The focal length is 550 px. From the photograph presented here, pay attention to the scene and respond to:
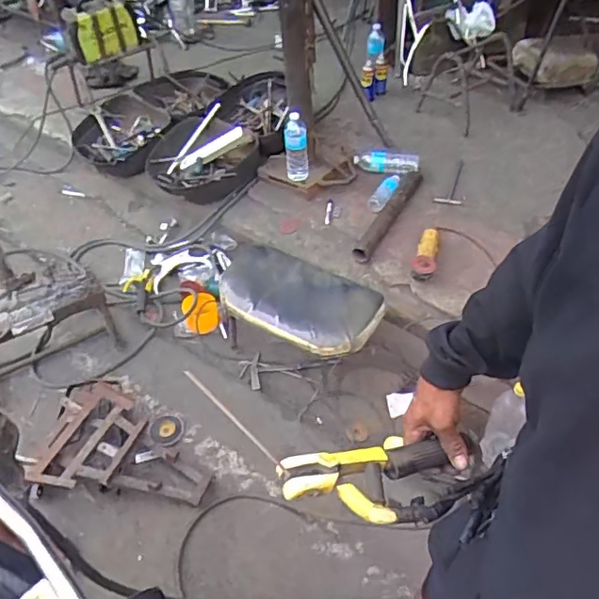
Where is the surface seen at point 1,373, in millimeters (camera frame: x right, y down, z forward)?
(-933, 231, 1718)

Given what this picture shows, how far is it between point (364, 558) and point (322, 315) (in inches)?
24.72

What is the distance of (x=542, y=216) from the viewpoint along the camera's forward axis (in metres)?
2.069

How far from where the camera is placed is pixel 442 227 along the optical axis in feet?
6.804

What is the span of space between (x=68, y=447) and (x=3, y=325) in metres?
0.386

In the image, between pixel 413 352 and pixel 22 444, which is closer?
pixel 22 444

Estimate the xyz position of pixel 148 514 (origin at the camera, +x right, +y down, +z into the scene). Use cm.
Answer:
(-38.6, 54.9, 140.2)

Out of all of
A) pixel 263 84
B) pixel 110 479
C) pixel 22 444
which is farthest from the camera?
pixel 263 84

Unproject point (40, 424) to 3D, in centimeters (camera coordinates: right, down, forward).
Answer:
(-73.9, 35.5, 156.4)

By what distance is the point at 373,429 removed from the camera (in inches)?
63.94

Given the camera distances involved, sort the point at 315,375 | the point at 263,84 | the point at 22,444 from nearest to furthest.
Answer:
the point at 22,444 → the point at 315,375 → the point at 263,84

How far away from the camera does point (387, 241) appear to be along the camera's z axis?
2.009m

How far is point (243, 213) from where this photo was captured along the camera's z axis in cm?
218.9

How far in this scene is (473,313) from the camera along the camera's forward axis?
592mm

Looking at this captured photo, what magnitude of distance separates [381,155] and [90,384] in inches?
58.87

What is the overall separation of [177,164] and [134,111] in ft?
1.639

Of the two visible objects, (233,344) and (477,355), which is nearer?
(477,355)

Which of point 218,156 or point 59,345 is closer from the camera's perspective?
point 59,345

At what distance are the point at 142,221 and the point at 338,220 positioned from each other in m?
0.913

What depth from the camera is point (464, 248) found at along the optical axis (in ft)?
6.614

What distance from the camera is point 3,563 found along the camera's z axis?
562 millimetres

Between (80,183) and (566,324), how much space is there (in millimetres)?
2685

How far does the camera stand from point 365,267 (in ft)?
6.311
